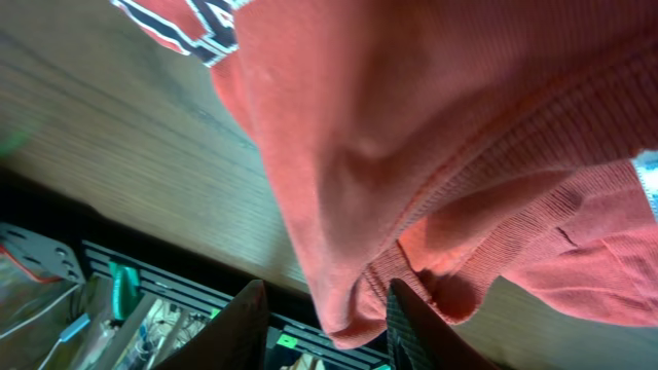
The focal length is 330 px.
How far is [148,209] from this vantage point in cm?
23.9

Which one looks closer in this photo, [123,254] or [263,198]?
[263,198]

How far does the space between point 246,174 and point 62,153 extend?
131 millimetres

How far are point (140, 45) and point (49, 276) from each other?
0.229m

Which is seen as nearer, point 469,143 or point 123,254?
point 469,143

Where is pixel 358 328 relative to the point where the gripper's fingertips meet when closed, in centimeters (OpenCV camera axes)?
(1.4, 2.7, 4.7)

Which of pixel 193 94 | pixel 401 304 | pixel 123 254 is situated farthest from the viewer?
pixel 123 254

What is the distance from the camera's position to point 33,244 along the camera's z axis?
0.251 meters

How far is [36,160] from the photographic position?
0.229 metres

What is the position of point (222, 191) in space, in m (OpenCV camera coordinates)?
(-0.064, 0.005, 0.207)

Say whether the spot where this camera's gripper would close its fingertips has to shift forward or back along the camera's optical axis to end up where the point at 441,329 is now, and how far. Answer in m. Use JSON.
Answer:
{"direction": "back", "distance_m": 0.029}

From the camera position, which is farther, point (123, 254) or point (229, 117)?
point (123, 254)

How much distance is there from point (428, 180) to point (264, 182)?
12.0 centimetres

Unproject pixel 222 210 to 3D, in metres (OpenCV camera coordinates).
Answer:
(-0.068, 0.018, 0.220)

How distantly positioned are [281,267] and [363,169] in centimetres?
17.4

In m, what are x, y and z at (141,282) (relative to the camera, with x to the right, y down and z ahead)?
(-0.154, 0.082, 0.277)

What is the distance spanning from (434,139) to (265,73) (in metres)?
0.051

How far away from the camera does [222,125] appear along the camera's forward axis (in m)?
0.172

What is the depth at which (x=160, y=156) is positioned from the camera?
0.651 feet

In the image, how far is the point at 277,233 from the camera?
0.225 meters

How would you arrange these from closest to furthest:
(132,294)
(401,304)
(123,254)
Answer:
(401,304) → (123,254) → (132,294)

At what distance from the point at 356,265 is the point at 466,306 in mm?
55

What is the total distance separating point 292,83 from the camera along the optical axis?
0.096 metres

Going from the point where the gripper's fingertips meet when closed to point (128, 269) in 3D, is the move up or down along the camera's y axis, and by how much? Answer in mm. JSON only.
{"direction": "down", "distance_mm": 32}

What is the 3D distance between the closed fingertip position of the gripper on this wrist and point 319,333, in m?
0.199

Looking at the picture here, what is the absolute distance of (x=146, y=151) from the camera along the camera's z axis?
0.652 feet

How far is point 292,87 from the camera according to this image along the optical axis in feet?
0.318
